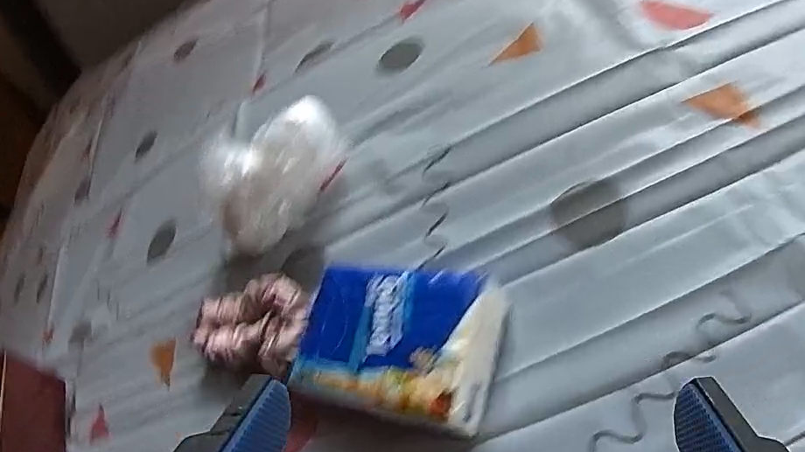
Q1. Tallying items from right to left across the image, does the blue tissue pack get tallied before the pink satin scrunchie?
A1. yes

Q2. With the origin at the pink satin scrunchie and x increasing to the left in the image, is the blue tissue pack's x coordinate negative or positive?
A2. negative

